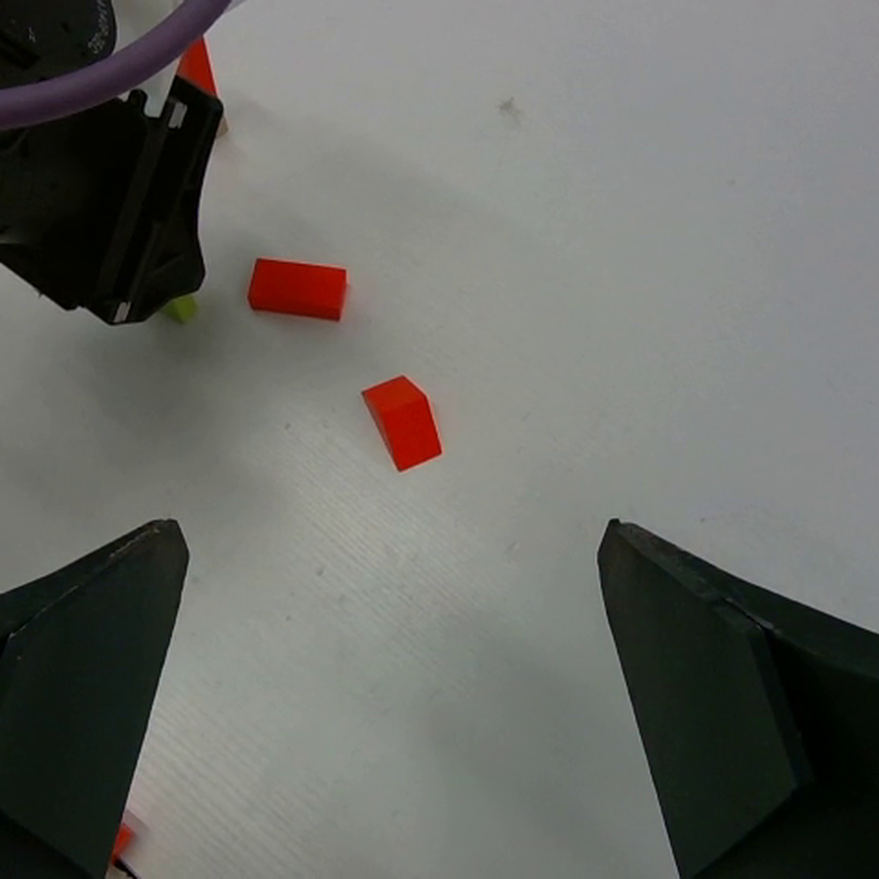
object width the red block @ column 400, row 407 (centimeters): 2.6
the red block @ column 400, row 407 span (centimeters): 4.4
